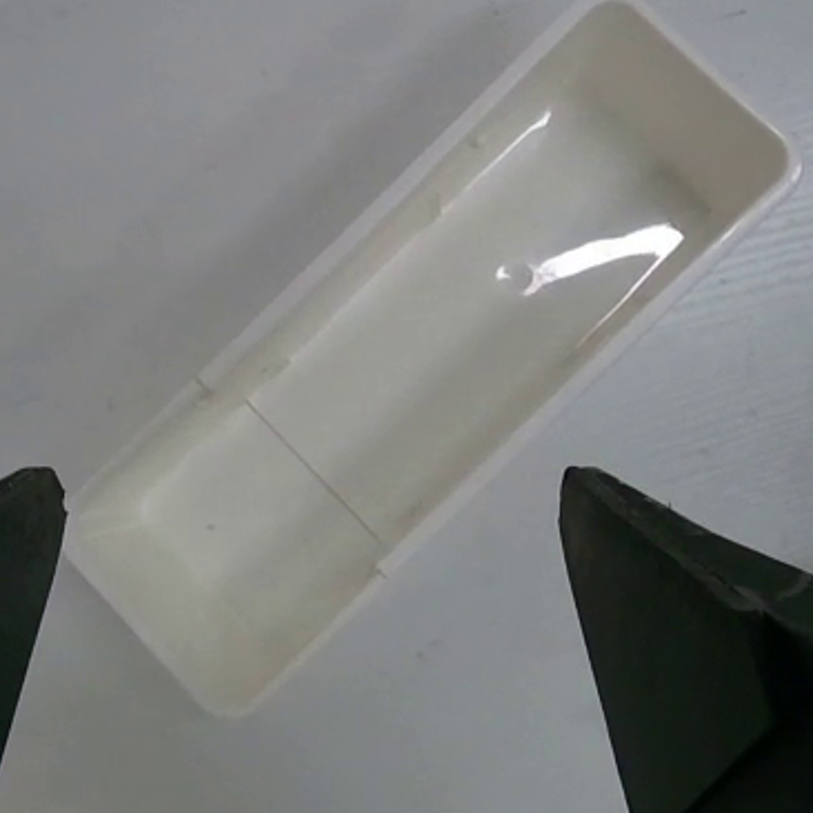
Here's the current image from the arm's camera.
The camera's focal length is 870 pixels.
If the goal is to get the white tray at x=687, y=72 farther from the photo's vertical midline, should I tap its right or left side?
left
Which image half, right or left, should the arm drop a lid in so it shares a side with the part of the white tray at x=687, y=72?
right
